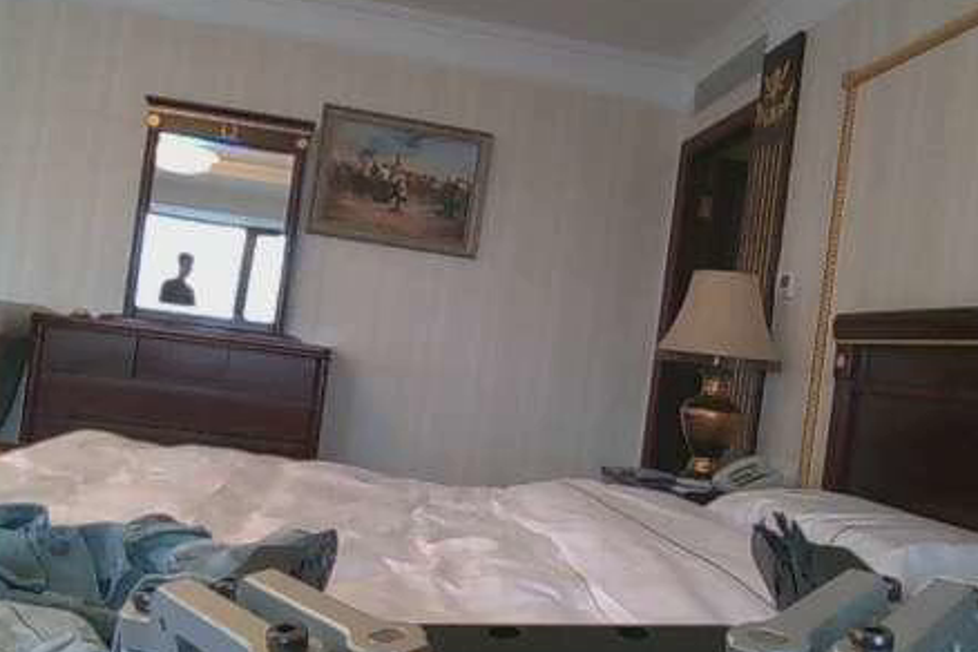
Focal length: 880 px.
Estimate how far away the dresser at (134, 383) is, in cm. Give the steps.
Physical size ~ 114.3 cm
Endpoints: (29, 377), (323, 394)
Size in pixels = sqrt((323 - 29)**2 + (394 - 377)**2) = 294 px
Distance from the camera = focal length * physical size / size in pixels = 880 * 114.3 / 294 = 342.1 cm
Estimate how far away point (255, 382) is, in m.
3.570
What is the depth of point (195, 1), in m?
3.974
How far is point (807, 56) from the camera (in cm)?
319.9
